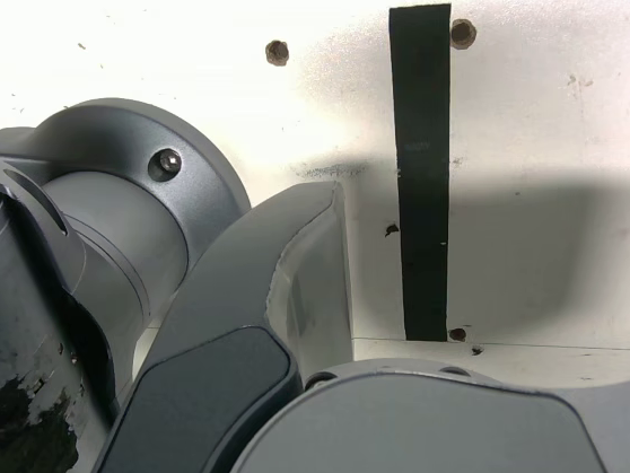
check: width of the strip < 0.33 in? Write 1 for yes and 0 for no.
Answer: 0
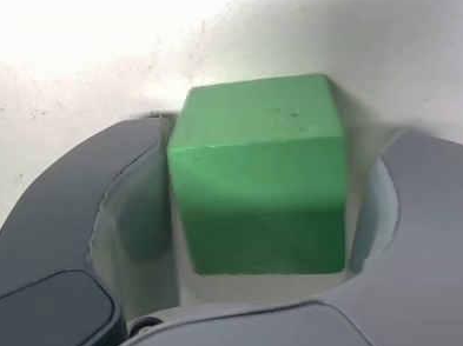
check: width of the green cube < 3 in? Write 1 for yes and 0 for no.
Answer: 1
